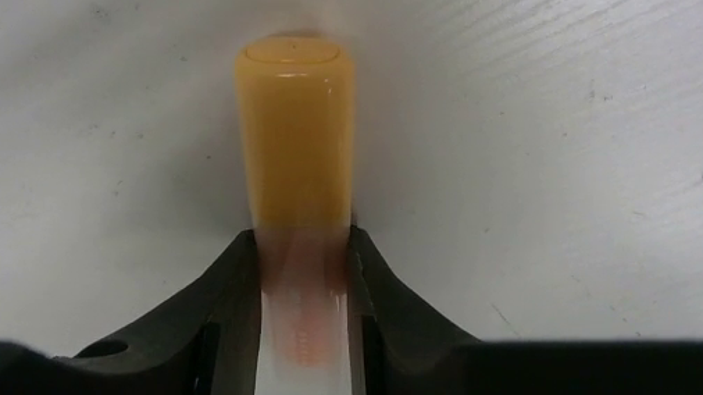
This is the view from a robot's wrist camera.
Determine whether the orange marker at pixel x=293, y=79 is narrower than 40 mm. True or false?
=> True.
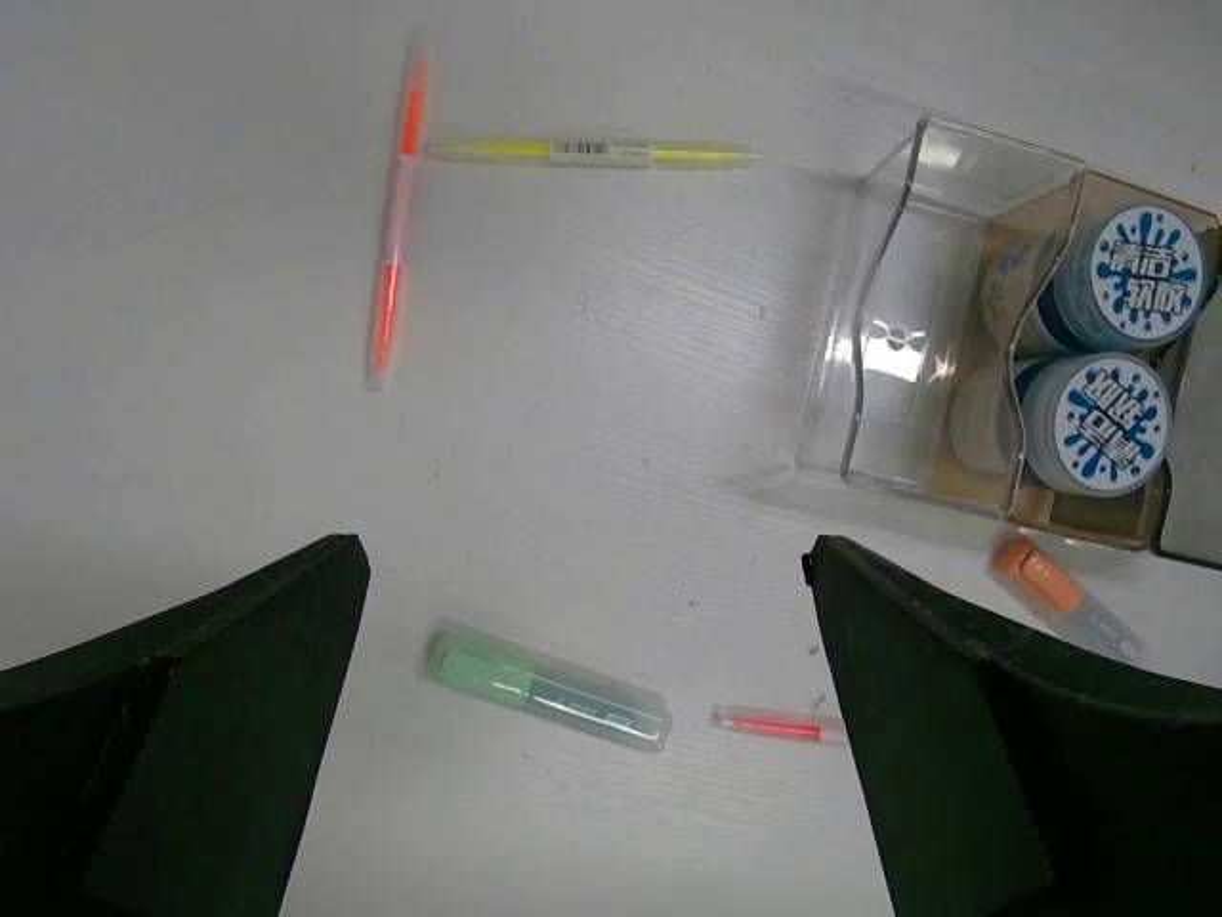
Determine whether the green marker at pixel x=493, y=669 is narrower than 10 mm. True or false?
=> False.
